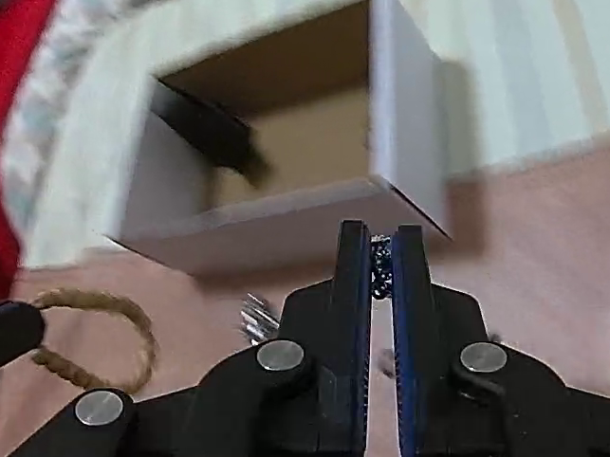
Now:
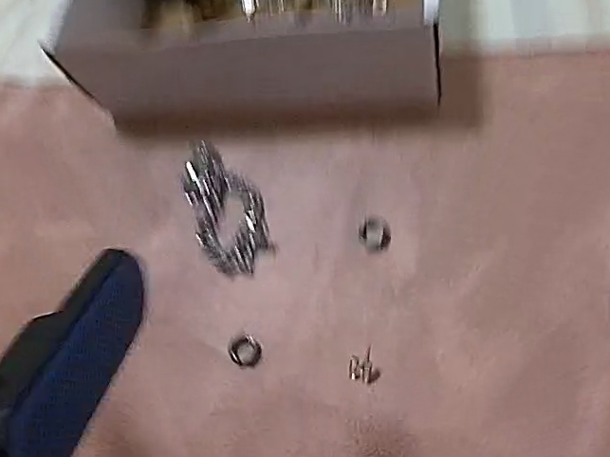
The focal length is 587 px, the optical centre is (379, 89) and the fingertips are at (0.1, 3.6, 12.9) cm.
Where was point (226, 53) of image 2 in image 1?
[249, 227]
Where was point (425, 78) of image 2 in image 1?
[417, 221]
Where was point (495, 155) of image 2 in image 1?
[502, 278]
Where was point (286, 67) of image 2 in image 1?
[302, 229]
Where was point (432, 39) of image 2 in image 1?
[398, 197]
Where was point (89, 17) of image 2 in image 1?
[147, 203]
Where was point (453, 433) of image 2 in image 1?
out of view
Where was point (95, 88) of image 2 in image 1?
[164, 259]
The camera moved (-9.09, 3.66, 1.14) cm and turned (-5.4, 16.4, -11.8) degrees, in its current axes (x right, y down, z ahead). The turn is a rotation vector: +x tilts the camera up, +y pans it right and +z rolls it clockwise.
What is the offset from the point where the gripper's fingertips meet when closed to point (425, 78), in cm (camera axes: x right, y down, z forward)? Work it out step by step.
Same point in image 1: (417, 221)
Lens distortion: small
Corrected for the turn = (417, 221) rotated by (5.4, -16.4, 11.8) degrees = (226, 154)
Parallax in x = 226 - 425 = -199 px
Pixels from centre = 226 - 379 = -153 px
Depth = (focal length · move right - pixels from centre · move ahead) / parallax = (587 · (-9.09) - (-153) · 1.14) / (-199) = (-5335.83 - (-174.42)) / (-199) = -5161.41 / (-199) = 25.9 cm
Right of the camera = (x - centre x) · depth / focal length = (425 - 379) · 25.9 / 587 = 2.0 cm
Down from the camera = (y - centre y) · depth / focal length = (78 - 89) · 25.9 / 587 = -0.5 cm
From the fingertips = (right, down, depth) - fingertips = (2.0, -0.5, 25.9) - (0.1, 3.6, 12.9) = (1.9, -4.1, 13.0) cm
Between the fingers? no
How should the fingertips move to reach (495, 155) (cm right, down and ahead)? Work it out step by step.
Same point in image 1: (502, 278)
Lens distortion: small
Corrected for the turn = (502, 278) rotated by (5.4, -16.4, 11.8) degrees = (298, 220)
Parallax in x = 298 - 495 = -197 px
Pixels from centre = 298 - 379 = -81 px
Depth = (focal length · move right - pixels from centre · move ahead) / parallax = (587 · (-9.09) - (-81) · 1.14) / (-197) = (-5335.83 - (-92.34)) / (-197) = -5243.49 / (-197) = 26.6 cm
Right of the camera = (x - centre x) · depth / focal length = (495 - 379) · 26.6 / 587 = 5.3 cm
Down from the camera = (y - centre y) · depth / focal length = (155 - 89) · 26.6 / 587 = 3.0 cm
From the fingertips = (right, down, depth) - fingertips = (5.3, 3.0, 26.6) - (0.1, 3.6, 12.9) = (5.2, -0.6, 13.7) cm
Between the fingers? no
